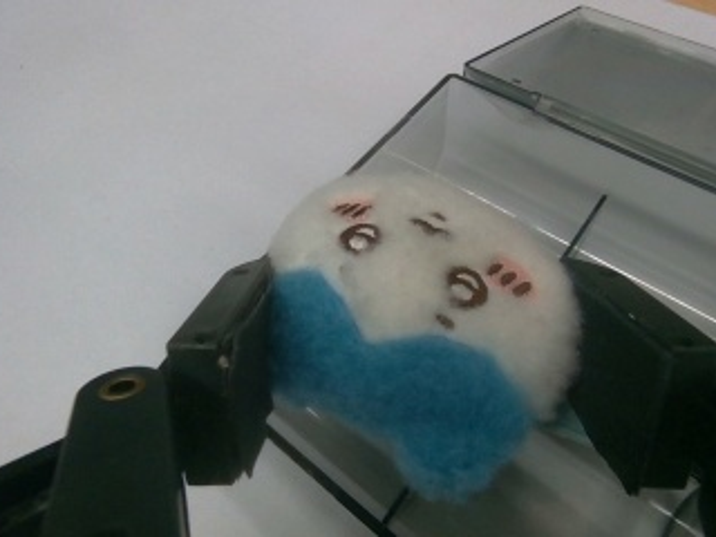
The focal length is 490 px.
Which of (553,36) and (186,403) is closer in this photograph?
(186,403)

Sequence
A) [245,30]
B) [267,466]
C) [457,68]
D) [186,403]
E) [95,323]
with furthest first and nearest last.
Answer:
[245,30] → [457,68] → [95,323] → [267,466] → [186,403]

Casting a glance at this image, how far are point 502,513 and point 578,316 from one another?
0.078 m

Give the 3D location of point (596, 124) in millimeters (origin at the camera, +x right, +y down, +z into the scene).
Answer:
(72, -44, 145)

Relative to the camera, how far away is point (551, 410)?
0.255 ft

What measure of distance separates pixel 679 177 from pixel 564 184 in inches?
1.35

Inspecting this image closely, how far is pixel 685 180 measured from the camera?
136mm

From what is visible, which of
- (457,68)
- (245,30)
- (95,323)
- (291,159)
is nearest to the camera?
(95,323)

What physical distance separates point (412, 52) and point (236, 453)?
222mm

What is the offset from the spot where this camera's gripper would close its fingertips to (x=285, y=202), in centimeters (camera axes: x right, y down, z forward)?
(-4.0, -3.3, 8.4)

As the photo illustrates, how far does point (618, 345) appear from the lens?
0.073 m

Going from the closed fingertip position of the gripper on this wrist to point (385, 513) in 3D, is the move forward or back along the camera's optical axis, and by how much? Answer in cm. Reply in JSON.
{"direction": "forward", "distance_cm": 2.1}

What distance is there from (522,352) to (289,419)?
0.095 metres

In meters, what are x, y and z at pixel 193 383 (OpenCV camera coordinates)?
(-0.023, 0.016, 0.067)

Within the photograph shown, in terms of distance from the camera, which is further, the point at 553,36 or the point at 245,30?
the point at 245,30

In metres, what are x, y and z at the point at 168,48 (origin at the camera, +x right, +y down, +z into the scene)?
(-0.100, -0.117, 0.259)

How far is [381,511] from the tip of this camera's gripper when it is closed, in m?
0.065

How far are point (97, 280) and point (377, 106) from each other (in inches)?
5.44

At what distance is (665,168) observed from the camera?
138 millimetres

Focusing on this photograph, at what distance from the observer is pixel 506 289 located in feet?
0.232

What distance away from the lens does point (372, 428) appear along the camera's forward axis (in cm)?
7.2

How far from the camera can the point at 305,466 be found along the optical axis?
0.468 ft

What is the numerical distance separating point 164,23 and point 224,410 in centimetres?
27.2

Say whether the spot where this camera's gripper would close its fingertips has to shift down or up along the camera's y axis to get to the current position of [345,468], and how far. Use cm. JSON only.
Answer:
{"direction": "down", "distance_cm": 5.1}

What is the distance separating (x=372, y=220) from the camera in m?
0.075

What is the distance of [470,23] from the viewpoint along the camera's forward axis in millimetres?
250
